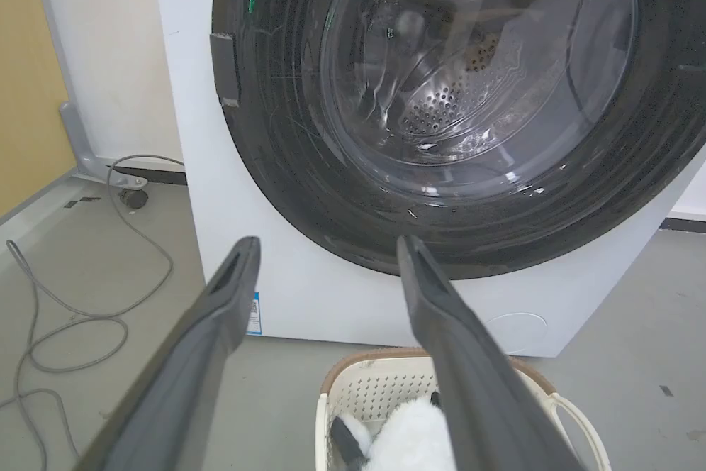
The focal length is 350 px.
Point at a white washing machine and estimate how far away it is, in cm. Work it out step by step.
Position in the image: (456, 111)
Edge pixels: (186, 167), (697, 167)
Apparent size = 697 − 186 = 511 px
Real size ≈ 59.8 cm
Depth = focal length × real size / apparent size = 350 × 59.8 / 511 = 41.0 cm
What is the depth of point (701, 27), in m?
0.28
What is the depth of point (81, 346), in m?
0.60
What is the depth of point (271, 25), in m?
0.30
